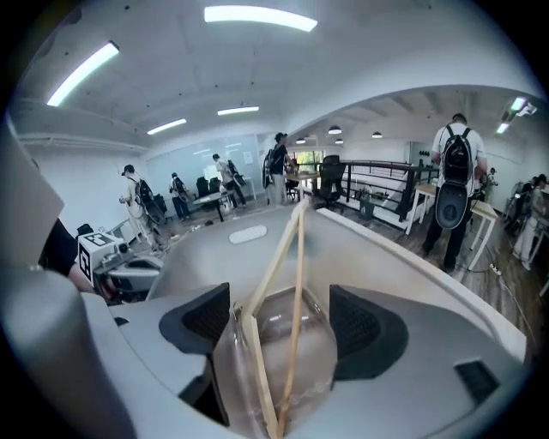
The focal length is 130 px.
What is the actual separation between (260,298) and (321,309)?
138 mm

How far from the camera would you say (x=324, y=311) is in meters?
0.226

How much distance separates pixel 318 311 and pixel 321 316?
0.041 ft

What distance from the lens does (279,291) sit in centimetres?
28.8

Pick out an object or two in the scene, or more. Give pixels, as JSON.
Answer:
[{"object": "wooden clothes hanger", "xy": [298, 258]}]

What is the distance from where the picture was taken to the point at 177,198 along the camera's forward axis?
394.6cm

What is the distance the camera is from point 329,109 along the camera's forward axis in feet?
8.406

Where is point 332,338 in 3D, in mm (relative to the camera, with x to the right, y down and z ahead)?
(103, 211, 179)

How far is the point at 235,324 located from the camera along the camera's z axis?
0.752 feet

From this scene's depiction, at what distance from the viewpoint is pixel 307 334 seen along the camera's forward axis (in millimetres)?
196

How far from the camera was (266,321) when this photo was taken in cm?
23.3

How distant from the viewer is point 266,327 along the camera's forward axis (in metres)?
0.222

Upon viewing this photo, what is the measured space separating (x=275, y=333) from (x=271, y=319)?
0.102 ft

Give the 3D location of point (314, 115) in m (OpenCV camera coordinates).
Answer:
(1.134, -3.205, 3.115)
